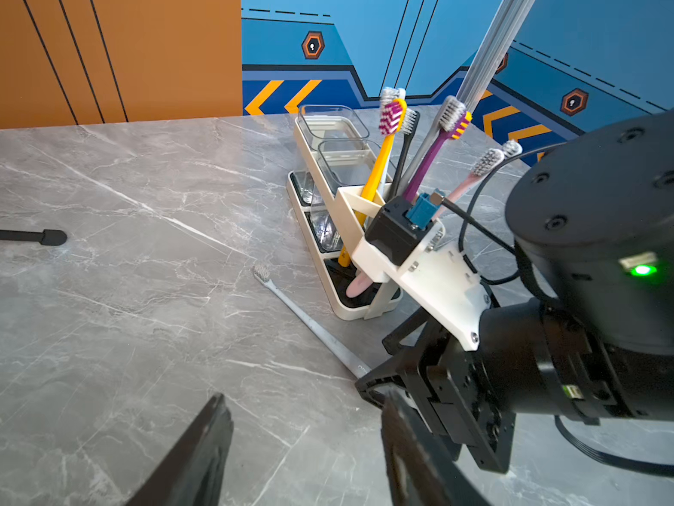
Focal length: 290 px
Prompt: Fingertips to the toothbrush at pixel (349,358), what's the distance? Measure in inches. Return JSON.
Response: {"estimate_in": 7.7}

